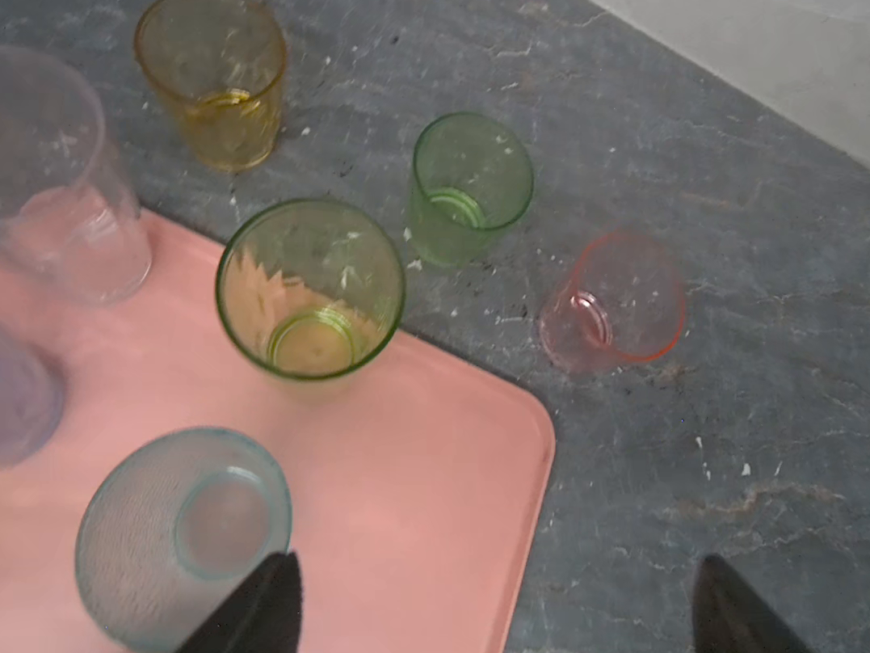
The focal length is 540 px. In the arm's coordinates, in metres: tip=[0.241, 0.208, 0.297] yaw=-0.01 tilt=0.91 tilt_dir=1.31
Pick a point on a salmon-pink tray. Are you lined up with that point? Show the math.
Salmon-pink tray: pixel (413, 451)
Where the gripper would land if it went straight down: (354, 534)
Offset right in the image ≈ 0.035 m
Offset up in the image ≈ 0.047 m
Image right, in the arm's axes = (cos(yaw), sin(yaw)) = (cos(-0.01), sin(-0.01)) = (1.000, -0.010)
Image up, in the arm's axes = (-sin(yaw), cos(yaw)) = (0.010, 1.000)
Move = offset right × image right + offset up × image up = 0.035 × (1.000, -0.010) + 0.047 × (0.010, 1.000) = (0.035, 0.047) m
New position = tip + move = (0.241, 0.208) + (0.035, 0.047) = (0.276, 0.255) m
Length of the move = √(0.035² + 0.047²) = 0.059 m
Lined up (within 0.02 m)? 0.059 ≥ 0.02, so no
